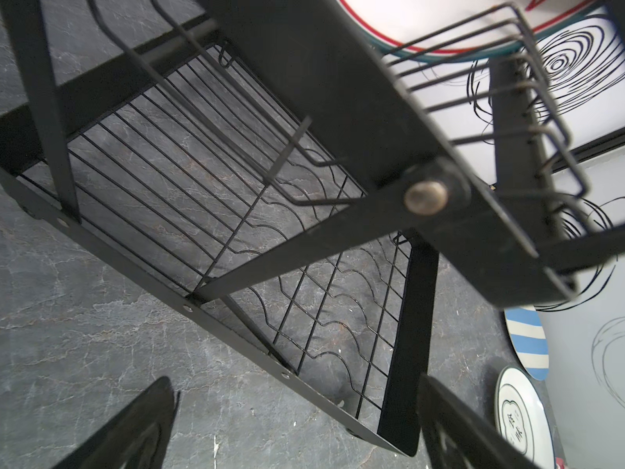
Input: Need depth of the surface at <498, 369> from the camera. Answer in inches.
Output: About 21.3 inches.
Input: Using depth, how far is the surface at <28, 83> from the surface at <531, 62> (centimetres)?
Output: About 20.8 centimetres.
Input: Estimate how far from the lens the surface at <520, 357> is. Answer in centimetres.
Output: About 59.8 centimetres.
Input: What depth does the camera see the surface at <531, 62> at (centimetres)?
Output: About 13.5 centimetres.
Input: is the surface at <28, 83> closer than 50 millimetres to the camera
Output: No.
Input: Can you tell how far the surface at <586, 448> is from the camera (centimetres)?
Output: About 60.5 centimetres.
